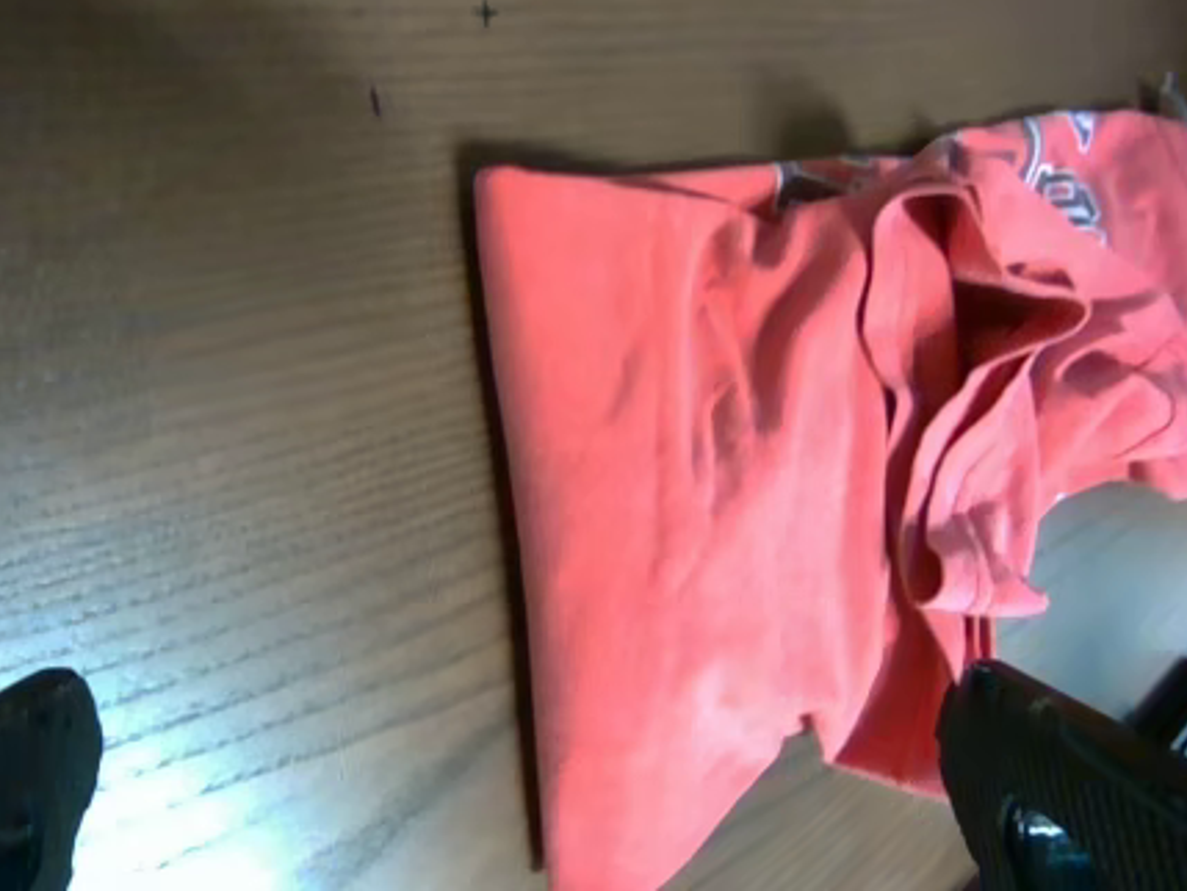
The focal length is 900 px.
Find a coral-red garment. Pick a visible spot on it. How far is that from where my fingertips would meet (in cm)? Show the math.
Where the fingertips would meet: at (511, 712), depth ≈ 9.5 cm
Coral-red garment: at (820, 383), depth ≈ 24.2 cm
Forward = object depth - fingertip depth = 24.2 - 9.5 = 14.7 cm
Right of the fingertips ≈ 8.2 cm
Down from the fingertips ≈ -3.7 cm
Distance = √(forward² + right² + down²) = √(14.7² + 8.2² + (-3.7)²) = 17.2 cm
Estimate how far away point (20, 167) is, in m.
0.16
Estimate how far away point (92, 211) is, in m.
0.16
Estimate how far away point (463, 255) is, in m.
0.21
